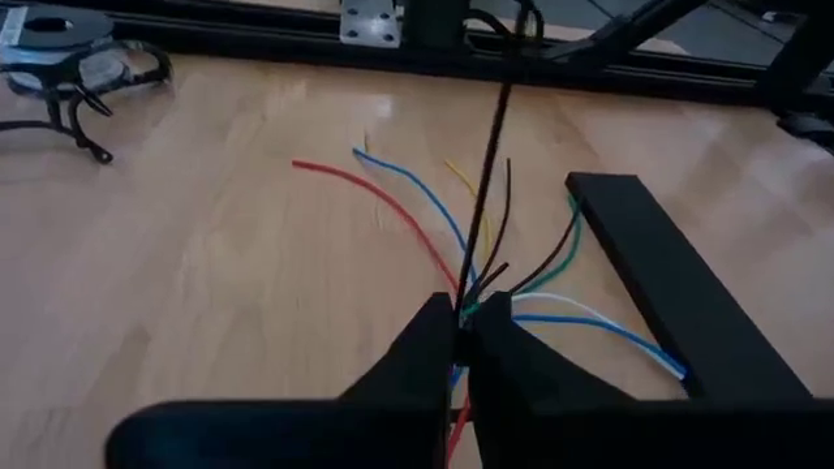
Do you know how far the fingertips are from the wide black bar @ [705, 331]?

0.156 metres

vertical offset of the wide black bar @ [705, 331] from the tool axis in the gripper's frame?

down: 0.054 metres

